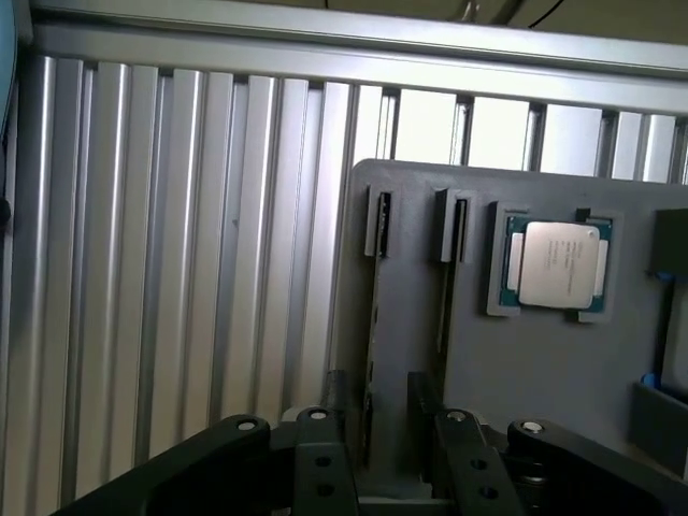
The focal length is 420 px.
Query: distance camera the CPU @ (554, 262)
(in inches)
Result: About 8.2 in.
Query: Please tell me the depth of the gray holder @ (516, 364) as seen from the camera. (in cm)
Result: Roughly 22.5 cm from the viewpoint.
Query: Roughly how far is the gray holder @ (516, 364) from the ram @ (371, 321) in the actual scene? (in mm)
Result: approx 82 mm
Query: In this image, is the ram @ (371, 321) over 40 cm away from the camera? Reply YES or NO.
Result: NO
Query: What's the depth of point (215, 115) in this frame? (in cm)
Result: That's 22.4 cm.
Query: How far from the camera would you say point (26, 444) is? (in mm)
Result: Around 232 mm.
